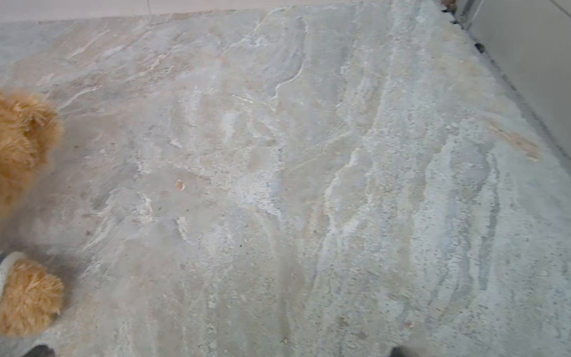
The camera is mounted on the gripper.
Camera distance of pixel [195, 81]? 38.7 centimeters
Guess how far pixel [110, 34] is from the lens. 43.2 centimeters
Need the farther of pixel [497, 128] and pixel [67, 171] from the camera. pixel [497, 128]
Would pixel [389, 103] be more than 58 centimeters from the camera in this shot? Answer yes or no. no
What depth does the camera see pixel [475, 191] at? 33.0 centimeters
From the camera, how far is pixel [520, 276]? 28.8 centimeters
How much distance lies between pixel [497, 128] and pixel [195, 81], point to point? 31.3 centimeters
